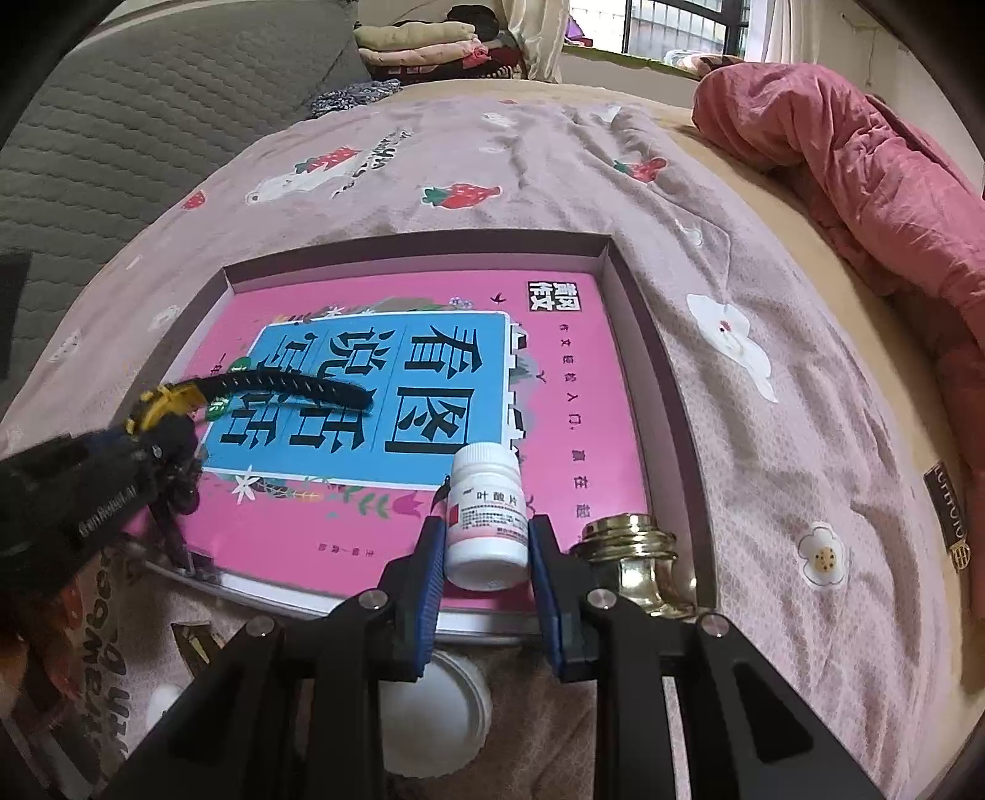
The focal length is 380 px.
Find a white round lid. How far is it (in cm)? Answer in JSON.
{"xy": [444, 708], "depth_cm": 10.1}
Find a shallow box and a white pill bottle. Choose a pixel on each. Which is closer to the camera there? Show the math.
Shallow box: at (622, 290), depth ≈ 20.0 cm
White pill bottle: at (487, 517), depth ≈ 10.8 cm
Compare the depths: 10.8 < 20.0
Answer: white pill bottle
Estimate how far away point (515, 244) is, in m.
0.230
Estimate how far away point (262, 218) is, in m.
0.321
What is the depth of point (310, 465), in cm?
15.9
